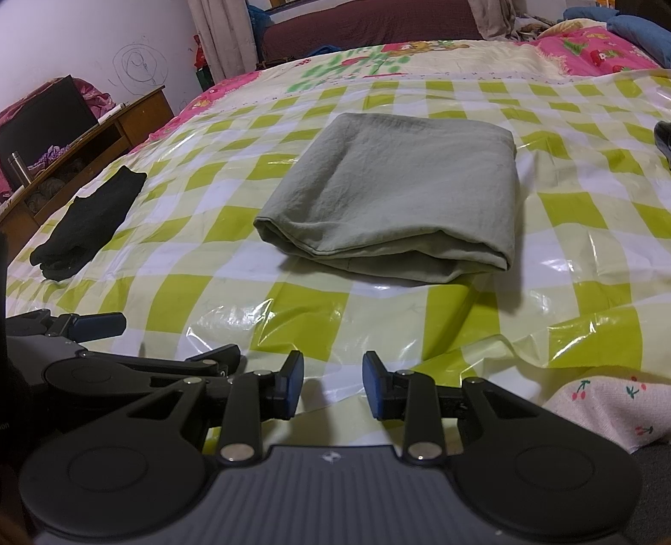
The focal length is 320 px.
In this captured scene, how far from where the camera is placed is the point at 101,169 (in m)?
1.139

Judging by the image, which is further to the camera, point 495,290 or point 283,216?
point 283,216

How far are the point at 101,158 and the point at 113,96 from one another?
30.52 inches

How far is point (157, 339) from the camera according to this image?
0.215 metres

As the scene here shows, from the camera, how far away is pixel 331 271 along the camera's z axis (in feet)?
0.757

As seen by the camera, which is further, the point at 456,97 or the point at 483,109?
the point at 456,97

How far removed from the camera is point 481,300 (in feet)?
0.598

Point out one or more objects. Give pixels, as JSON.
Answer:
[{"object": "cherry-print cloth", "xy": [609, 407]}]

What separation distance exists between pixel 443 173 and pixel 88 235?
495mm

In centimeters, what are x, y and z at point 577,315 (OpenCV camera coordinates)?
(14.6, 2.5, 15.0)

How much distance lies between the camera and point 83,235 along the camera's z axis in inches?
15.06

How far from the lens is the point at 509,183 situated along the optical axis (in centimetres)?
20.0

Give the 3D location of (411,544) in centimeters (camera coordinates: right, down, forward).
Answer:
(1.1, 3.8, 3.1)

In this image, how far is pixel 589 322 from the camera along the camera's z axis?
132 mm

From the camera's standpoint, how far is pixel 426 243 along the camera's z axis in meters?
0.184

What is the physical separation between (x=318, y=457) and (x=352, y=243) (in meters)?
0.165

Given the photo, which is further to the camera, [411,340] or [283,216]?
[283,216]

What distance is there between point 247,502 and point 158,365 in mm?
98
